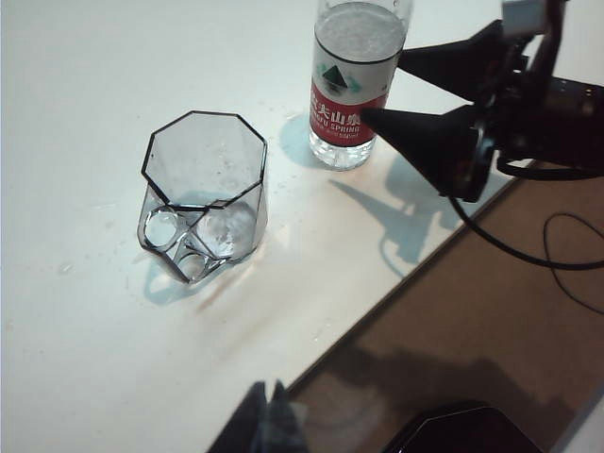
Query: Gripper pointing at the mug @ (204, 194) with under 5 centimetres of offset from its axis? Return a boolean.
Result: False
Query: State the lateral offset of the bottle @ (349, 90) with respect to the gripper tips. (in centimetres) Digits only. Count right as positive.
Result: 3.7
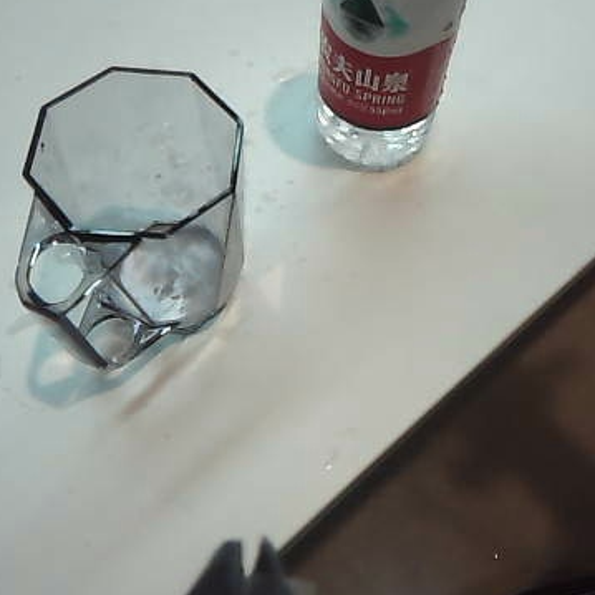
Query: State the lateral offset of the mug @ (133, 217) with respect to the gripper tips. (in centimetres) Digits only. Positive means right.
Result: -8.8
